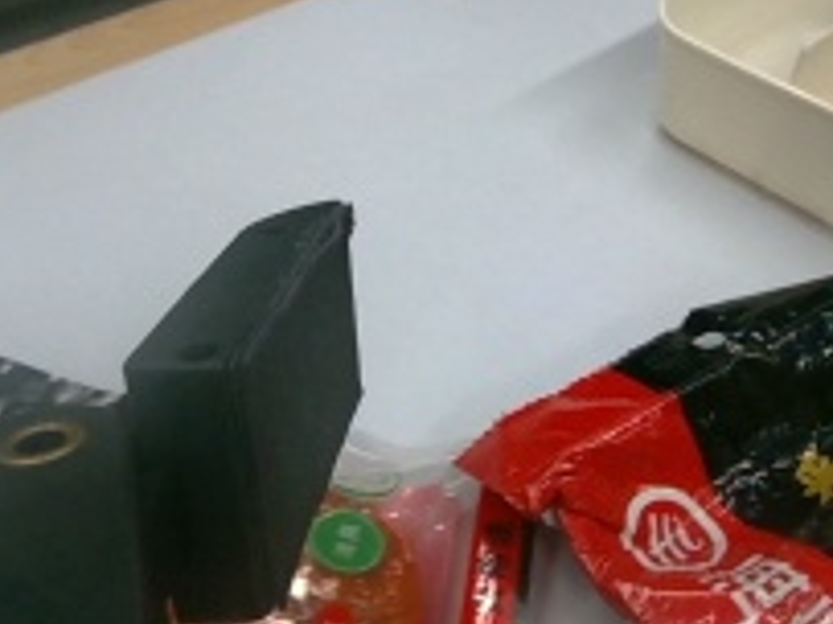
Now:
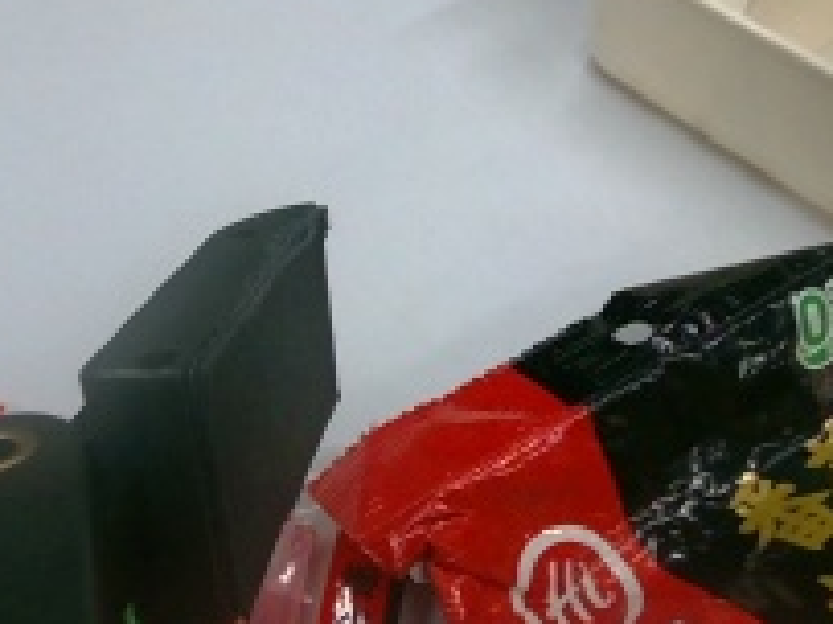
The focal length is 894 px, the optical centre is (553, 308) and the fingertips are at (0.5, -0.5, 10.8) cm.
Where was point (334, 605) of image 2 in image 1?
[478, 551]
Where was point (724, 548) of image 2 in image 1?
[792, 505]
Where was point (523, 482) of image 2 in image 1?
[626, 450]
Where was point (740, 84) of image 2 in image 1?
[789, 141]
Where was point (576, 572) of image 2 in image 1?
[672, 524]
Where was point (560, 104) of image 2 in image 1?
[635, 165]
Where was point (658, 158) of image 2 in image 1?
[721, 205]
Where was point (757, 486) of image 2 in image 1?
[816, 461]
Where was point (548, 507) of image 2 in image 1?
[647, 471]
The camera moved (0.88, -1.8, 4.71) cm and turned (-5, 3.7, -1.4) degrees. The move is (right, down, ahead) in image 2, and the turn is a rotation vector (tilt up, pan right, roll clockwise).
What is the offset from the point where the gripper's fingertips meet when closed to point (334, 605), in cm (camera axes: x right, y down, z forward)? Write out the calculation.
In image 1: (478, 551)
Lens distortion: small
Corrected for the turn = (478, 551) rotated by (5, -3.7, 1.4) degrees = (417, 468)
Disparity in y = 468 − 605 = -137 px
Pixels from centre = 468 − 308 = 160 px
Depth = (focal length × move down − pixels from centre × move ahead) ÷ disparity = (894 × (-1.8) − 160 × 4.71) ÷ (-137) = (-1609.2 − 753.6) ÷ (-137) = -2362.8 ÷ (-137) = 17.2 cm
Right of the camera = (x − centre x) × depth ÷ focal length = (334 − 553) × 17.2 ÷ 894 = -4.2 cm
Down from the camera = (y − centre y) × depth ÷ focal length = (605 − 308) × 17.2 ÷ 894 = 5.7 cm
From the fingertips = (right, down, depth) − fingertips = (-4.2, 5.7, 17.2) − (0.5, -0.5, 10.8) = (-4.7, 6.2, 6.4) cm
If I closed now, would that point be between the fingertips? no
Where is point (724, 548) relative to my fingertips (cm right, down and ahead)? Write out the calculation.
In image 1: (792, 505)
Lens distortion: small
Corrected for the turn = (792, 505) rotated by (5, -3.7, 1.4) degrees = (724, 427)
Disparity in y = 427 − 548 = -121 px
Pixels from centre = 427 − 308 = 119 px
Depth = (focal length × move down − pixels from centre × move ahead) ÷ disparity = (894 × (-1.8) − 119 × 4.71) ÷ (-121) = (-1609.2 − 560.49) ÷ (-121) = -2169.69 ÷ (-121) = 17.9 cm
Right of the camera = (x − centre x) × depth ÷ focal length = (724 − 553) × 17.9 ÷ 894 = 3.4 cm
Down from the camera = (y − centre y) × depth ÷ focal length = (548 − 308) × 17.9 ÷ 894 = 4.8 cm
From the fingertips = (right, down, depth) − fingertips = (3.4, 4.8, 17.9) − (0.5, -0.5, 10.8) = (2.9, 5.3, 7.1) cm
If I closed now, would that point be between the fingertips? no
